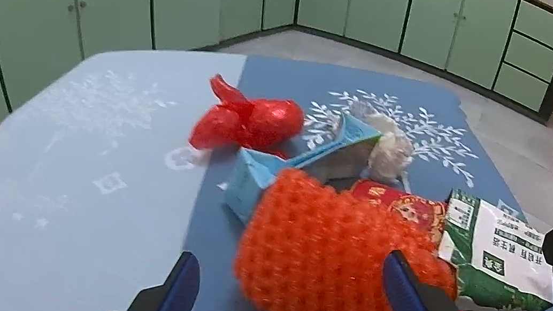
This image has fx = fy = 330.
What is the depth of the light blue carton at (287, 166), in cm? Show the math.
Real size ≈ 12.6 cm
Edges: (224, 194), (376, 129)
Size in pixels = √((376 − 224)² + (194 − 129)²) = 165 px
Depth = focal length × real size / size in pixels = 330 × 12.6 / 165 = 25.2 cm
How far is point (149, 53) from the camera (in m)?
0.465
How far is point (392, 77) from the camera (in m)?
0.475
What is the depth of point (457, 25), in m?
1.820
